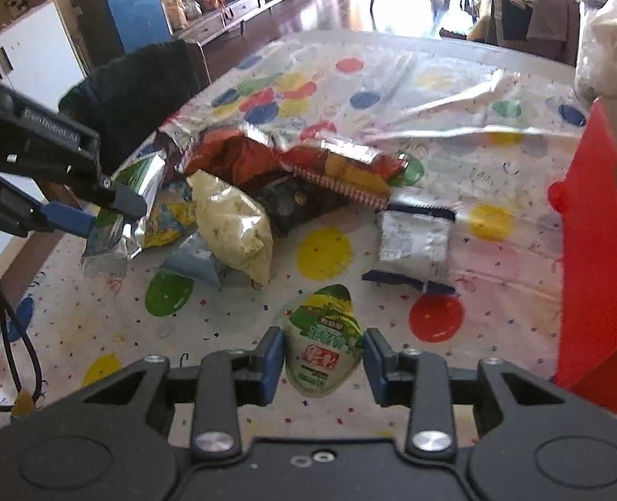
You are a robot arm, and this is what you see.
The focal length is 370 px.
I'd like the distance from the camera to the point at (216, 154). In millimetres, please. roughly 303 mm
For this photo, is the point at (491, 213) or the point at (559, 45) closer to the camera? the point at (491, 213)
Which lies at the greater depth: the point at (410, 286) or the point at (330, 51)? the point at (330, 51)
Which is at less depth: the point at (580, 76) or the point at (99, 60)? the point at (580, 76)
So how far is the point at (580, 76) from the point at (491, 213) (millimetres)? roughly 328 mm
